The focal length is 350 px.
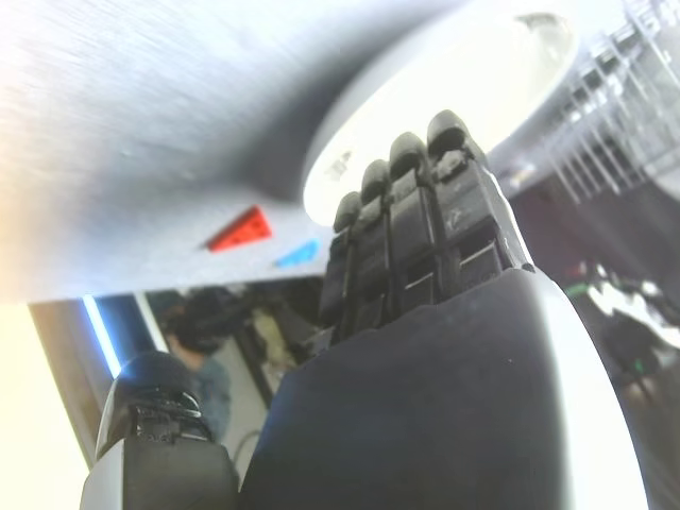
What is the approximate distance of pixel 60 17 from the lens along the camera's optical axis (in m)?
0.09

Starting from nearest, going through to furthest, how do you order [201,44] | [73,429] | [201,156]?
[201,44]
[201,156]
[73,429]

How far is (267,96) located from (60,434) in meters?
0.47

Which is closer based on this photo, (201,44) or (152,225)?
(201,44)

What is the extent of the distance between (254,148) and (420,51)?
0.315 ft

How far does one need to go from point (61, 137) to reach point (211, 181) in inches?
3.00

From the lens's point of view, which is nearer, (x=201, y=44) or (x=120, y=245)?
(x=201, y=44)

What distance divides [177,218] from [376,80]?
14.3 centimetres

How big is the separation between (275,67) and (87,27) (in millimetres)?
66

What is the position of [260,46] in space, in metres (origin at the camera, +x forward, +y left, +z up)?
(0.132, 0.039, 0.086)

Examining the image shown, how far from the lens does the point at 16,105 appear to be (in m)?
0.10

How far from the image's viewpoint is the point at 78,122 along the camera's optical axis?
4.78 inches

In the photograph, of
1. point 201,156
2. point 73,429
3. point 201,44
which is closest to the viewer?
point 201,44

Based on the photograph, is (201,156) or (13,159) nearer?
(13,159)

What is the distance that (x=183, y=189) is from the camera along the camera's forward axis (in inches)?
7.42

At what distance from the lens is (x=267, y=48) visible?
0.13 meters

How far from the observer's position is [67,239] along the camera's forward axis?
17.6 centimetres

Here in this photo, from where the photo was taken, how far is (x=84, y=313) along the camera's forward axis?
1.558 ft

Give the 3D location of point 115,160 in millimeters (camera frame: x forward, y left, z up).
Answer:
(146, 105, 47)

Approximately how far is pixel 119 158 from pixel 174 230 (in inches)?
3.17

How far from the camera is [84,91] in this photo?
0.369ft

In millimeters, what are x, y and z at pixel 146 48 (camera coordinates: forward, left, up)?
(110, 70, 72)

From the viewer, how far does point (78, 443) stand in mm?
406
